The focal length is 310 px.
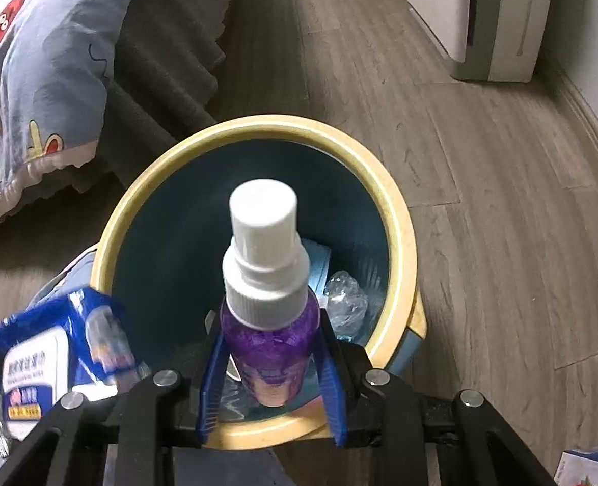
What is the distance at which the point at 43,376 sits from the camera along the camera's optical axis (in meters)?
0.112

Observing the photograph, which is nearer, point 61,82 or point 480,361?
point 61,82

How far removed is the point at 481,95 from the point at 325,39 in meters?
0.439

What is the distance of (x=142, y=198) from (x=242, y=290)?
230 mm

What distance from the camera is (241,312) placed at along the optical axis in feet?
0.292

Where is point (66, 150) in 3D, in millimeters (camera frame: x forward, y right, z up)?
(217, -207, 86)

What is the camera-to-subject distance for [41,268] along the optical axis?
62.5 cm

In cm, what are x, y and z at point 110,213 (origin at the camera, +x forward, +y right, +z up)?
(62.5, -43.0, 7.0)

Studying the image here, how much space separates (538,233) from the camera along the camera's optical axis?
0.417 m

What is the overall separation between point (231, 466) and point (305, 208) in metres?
0.275

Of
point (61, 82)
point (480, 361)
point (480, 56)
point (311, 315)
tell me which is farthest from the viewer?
point (480, 56)

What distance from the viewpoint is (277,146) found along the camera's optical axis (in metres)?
0.267

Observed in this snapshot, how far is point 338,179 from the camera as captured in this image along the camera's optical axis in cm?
25.8

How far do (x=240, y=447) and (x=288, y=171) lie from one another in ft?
0.764

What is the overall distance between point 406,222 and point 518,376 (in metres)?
0.362

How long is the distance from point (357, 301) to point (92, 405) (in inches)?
14.00

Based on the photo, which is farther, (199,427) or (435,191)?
(435,191)

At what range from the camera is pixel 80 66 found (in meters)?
0.193

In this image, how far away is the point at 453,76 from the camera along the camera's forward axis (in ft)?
1.898

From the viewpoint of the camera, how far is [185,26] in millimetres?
428

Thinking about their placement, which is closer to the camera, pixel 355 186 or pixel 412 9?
pixel 355 186

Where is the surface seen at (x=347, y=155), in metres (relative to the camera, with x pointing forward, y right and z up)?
(0.227, 0.037, 0.066)

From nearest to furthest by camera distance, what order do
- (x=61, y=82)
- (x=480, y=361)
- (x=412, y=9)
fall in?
(x=61, y=82)
(x=480, y=361)
(x=412, y=9)
